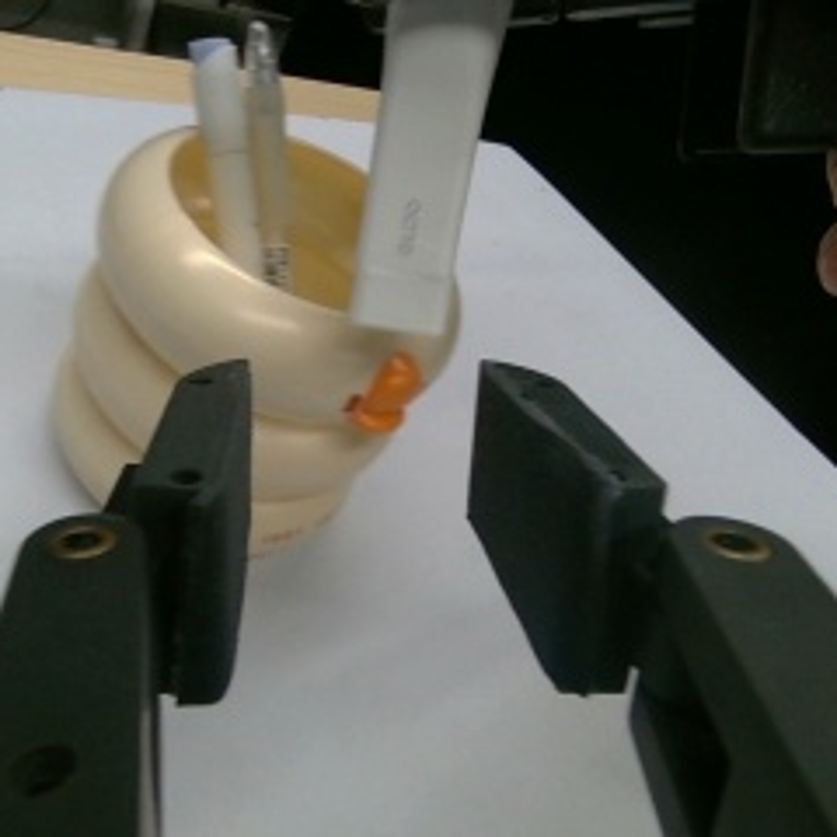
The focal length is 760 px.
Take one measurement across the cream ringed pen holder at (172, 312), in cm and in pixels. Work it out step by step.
Real size ~ 9.4 cm
Edge pixels: (86, 283), (413, 394)
Size in pixels = sqrt((413 - 86)**2 + (394 - 283)**2) = 345 px
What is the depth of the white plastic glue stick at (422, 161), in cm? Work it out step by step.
Real size ~ 1.9 cm
Edge pixels: (374, 155), (467, 167)
Size in pixels = sqrt((467 - 374)**2 + (167 - 155)**2) = 94 px
Depth = focal length * real size / size in pixels = 760 * 1.9 / 94 = 15.4 cm
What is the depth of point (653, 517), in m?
0.075
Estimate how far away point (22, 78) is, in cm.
41.1
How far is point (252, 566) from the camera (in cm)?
24.3
